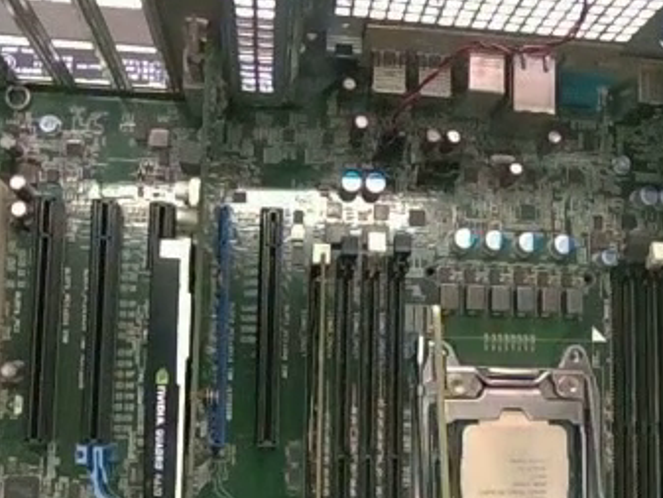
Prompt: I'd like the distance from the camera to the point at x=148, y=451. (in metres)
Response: 0.223 m

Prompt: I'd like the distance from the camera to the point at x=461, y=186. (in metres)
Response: 0.319 m

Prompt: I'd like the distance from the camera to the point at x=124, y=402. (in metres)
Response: 0.289 m

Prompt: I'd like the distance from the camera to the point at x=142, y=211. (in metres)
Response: 0.307 m

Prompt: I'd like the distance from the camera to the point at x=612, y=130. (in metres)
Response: 0.330 m

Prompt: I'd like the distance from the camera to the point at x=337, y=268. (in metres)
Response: 0.303 m

